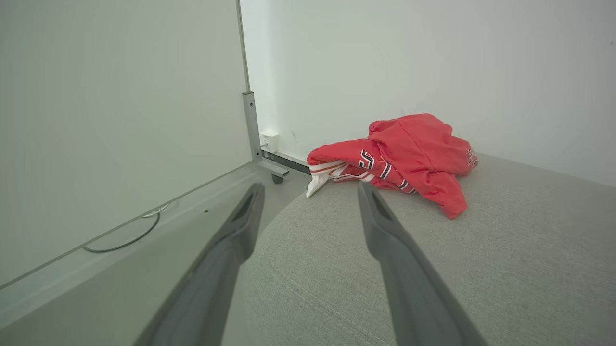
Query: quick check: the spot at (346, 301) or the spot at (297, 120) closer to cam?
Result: The spot at (346, 301).
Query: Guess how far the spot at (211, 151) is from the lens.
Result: 86.8 centimeters.
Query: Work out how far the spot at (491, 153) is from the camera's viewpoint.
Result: 62.9 centimeters.
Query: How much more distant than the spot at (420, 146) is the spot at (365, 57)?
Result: 37.0 centimeters.
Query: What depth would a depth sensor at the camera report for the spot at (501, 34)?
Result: 52.3 centimeters.
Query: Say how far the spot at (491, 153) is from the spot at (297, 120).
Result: 68.1 centimeters.
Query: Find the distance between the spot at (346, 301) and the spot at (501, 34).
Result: 69.1 centimeters.
